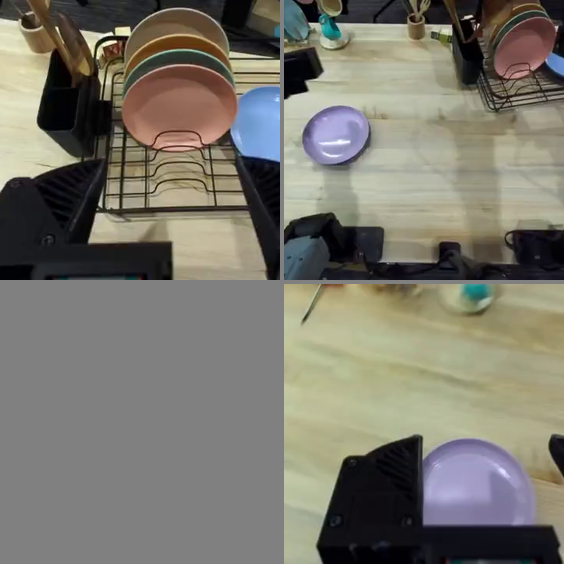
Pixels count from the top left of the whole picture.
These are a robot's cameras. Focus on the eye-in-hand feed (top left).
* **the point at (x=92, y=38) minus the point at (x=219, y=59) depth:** 8.6 inches.
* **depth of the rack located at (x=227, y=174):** 18.6 inches.
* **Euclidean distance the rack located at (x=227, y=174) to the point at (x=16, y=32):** 21.2 inches.
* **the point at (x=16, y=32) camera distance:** 25.4 inches.
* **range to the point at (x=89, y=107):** 17.1 inches.
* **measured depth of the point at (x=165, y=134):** 18.8 inches.
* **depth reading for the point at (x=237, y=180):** 18.3 inches.
